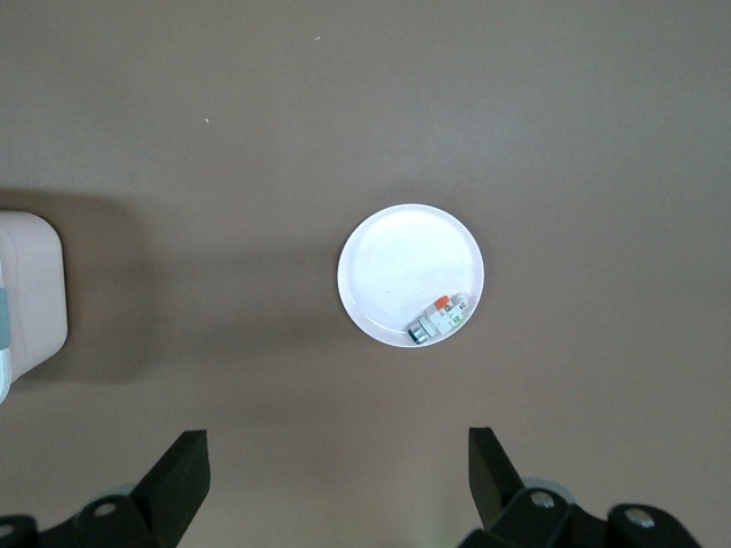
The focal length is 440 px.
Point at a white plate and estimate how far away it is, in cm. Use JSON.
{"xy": [409, 256], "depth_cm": 56.9}
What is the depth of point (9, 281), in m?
0.464
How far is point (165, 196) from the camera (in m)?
0.563
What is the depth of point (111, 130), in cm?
54.8
